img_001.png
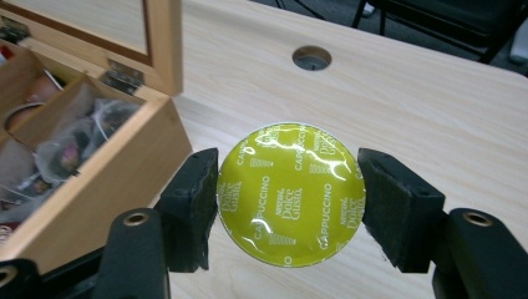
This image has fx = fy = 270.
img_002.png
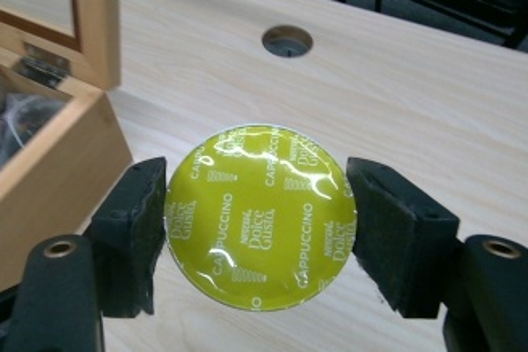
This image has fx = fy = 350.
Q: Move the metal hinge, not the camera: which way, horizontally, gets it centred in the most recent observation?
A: right
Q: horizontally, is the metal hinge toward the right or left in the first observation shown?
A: left
